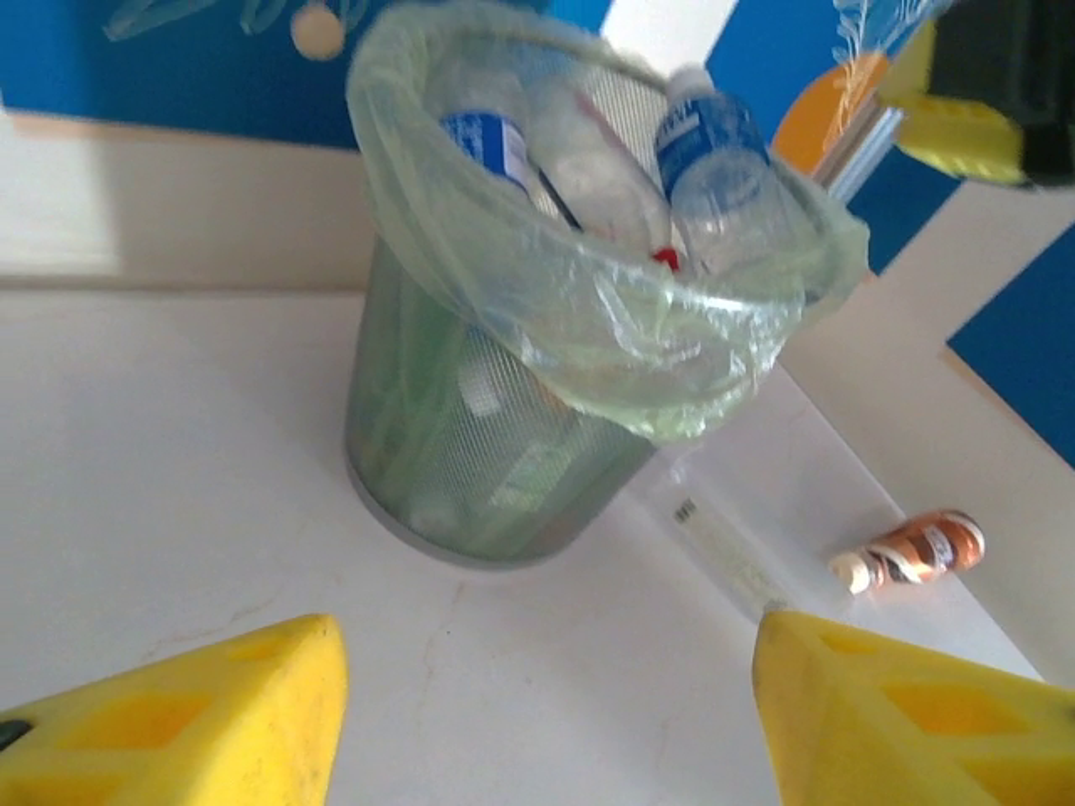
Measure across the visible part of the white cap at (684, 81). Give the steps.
True size ~ 2.7 cm
Opposite edges: (667, 86), (709, 76)
Size in pixels = sqrt((709 - 667)**2 + (86 - 76)**2) = 43 px
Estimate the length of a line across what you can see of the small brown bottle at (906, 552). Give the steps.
True size ~ 5.1 cm
Opposite edges: (898, 528), (918, 583)
Size in pixels = sqrt((918 - 898)**2 + (583 - 528)**2) = 59 px
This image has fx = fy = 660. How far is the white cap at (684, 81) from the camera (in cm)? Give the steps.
Depth = focal length * true size / size in pixels = 660 * 2.7 / 43 = 41.4 cm
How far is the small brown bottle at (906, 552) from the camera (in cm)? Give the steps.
Depth = focal length * true size / size in pixels = 660 * 5.1 / 59 = 57.1 cm
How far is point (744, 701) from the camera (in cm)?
47.8
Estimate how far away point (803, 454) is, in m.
0.713
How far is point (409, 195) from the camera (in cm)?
28.5
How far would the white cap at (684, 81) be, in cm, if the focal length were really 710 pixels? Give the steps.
Depth = focal length * true size / size in pixels = 710 * 2.7 / 43 = 44.6 cm
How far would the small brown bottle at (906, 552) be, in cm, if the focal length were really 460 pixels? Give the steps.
Depth = focal length * true size / size in pixels = 460 * 5.1 / 59 = 39.8 cm
